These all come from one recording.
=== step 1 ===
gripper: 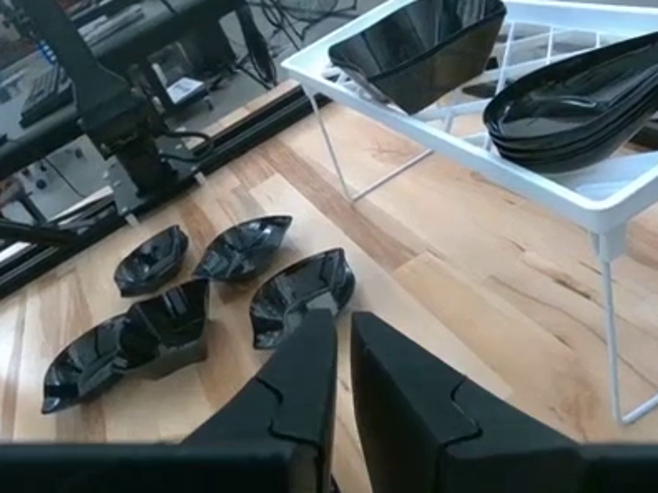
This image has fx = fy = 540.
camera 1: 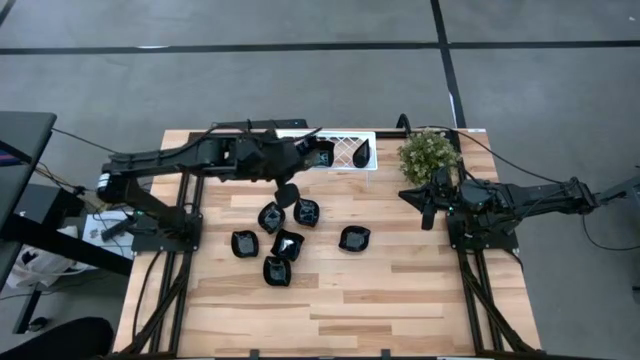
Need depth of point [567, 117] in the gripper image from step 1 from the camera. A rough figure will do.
0.23 m
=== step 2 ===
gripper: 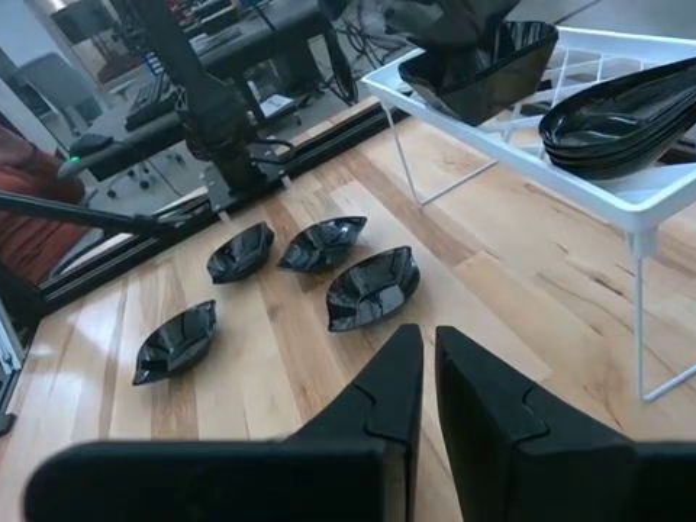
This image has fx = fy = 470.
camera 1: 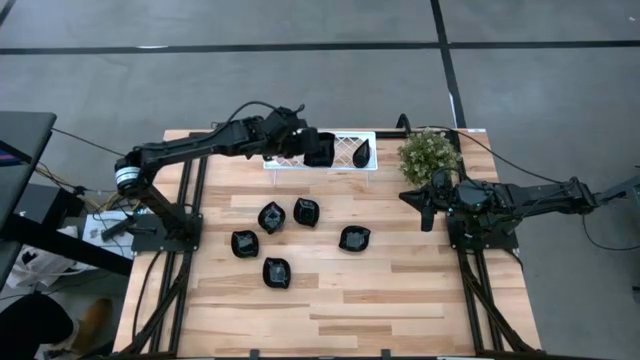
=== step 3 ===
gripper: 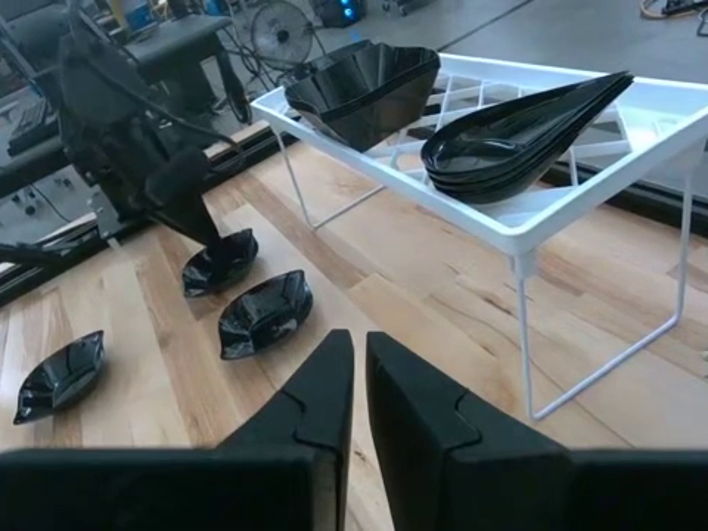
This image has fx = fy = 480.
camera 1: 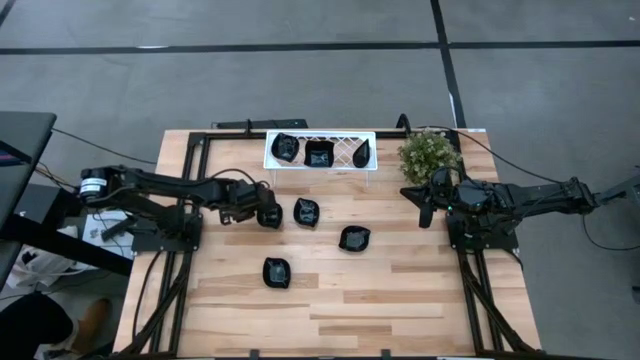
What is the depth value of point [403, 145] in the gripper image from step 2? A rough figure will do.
0.66 m
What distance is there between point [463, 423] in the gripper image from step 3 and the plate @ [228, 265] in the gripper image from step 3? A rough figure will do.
0.46 m
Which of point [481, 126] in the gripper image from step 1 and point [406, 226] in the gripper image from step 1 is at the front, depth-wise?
point [481, 126] in the gripper image from step 1
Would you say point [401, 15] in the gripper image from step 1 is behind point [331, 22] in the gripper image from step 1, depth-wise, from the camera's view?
no
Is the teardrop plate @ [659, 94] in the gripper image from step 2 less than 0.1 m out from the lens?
no
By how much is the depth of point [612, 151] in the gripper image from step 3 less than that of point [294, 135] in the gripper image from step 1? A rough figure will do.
0.47 m
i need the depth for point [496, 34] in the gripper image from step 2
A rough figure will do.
0.30 m
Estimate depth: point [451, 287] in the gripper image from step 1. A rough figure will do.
0.40 m
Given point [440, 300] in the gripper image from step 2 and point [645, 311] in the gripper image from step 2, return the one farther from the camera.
point [440, 300] in the gripper image from step 2
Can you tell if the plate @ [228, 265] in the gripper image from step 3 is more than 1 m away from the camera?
no
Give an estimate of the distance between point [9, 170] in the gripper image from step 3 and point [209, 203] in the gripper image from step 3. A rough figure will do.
0.65 m
